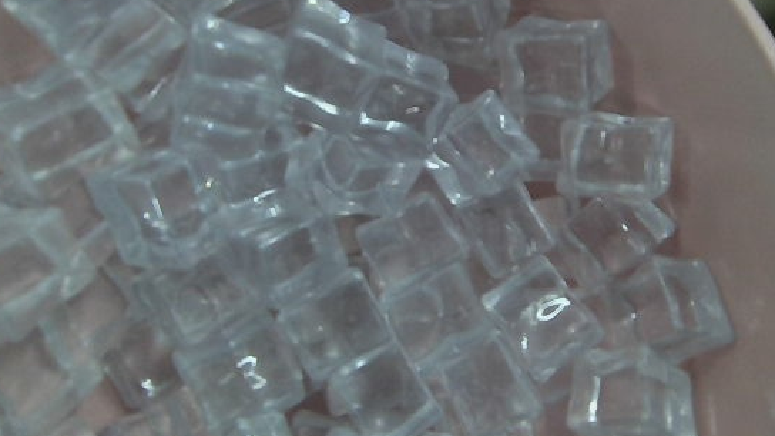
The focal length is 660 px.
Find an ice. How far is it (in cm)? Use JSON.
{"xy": [616, 154], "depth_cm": 17.7}
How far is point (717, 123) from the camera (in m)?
0.164
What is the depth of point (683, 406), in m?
0.170
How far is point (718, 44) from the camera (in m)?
0.157
